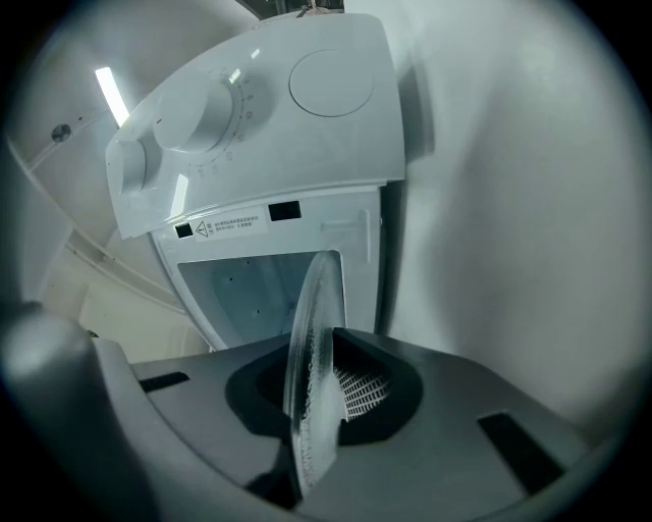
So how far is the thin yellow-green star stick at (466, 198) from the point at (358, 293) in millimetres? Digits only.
no thin yellow-green star stick visible

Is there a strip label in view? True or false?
true

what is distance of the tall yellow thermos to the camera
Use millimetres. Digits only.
not visible

